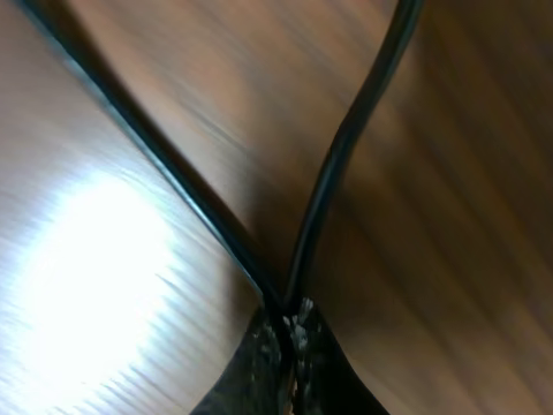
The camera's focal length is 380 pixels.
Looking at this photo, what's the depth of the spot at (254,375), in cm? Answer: 6 centimeters.
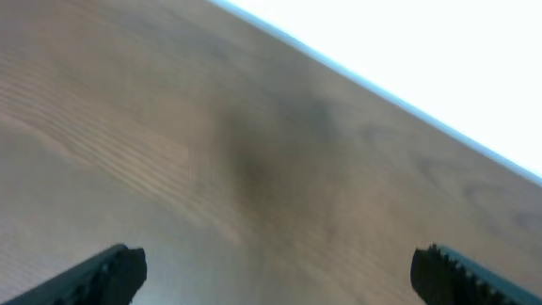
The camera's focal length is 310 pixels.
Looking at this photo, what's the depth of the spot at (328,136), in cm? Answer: 49 centimeters.
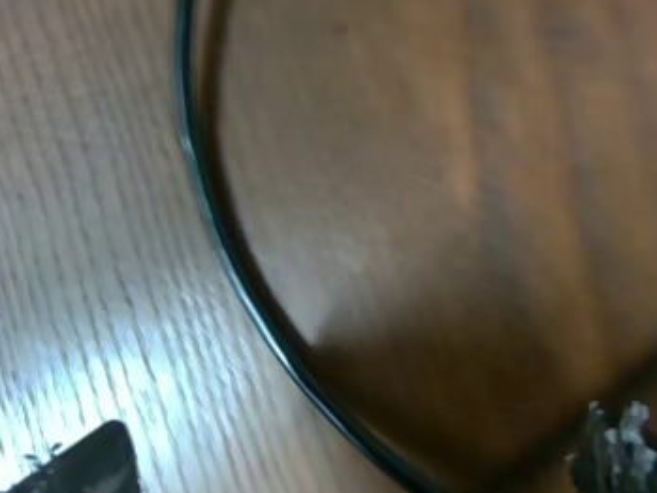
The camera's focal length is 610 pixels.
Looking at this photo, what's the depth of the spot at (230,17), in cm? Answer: 13 centimeters.
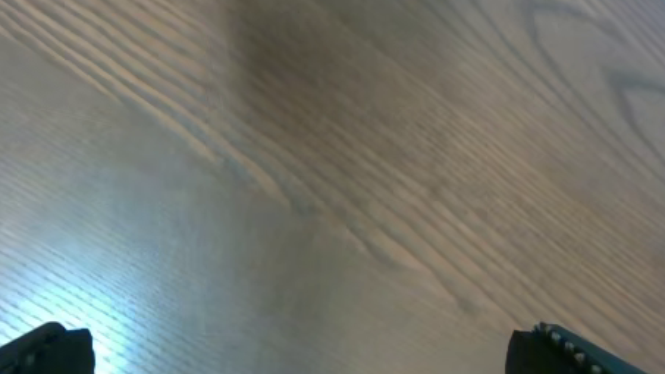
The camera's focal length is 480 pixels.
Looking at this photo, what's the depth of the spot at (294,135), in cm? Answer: 36 centimeters.
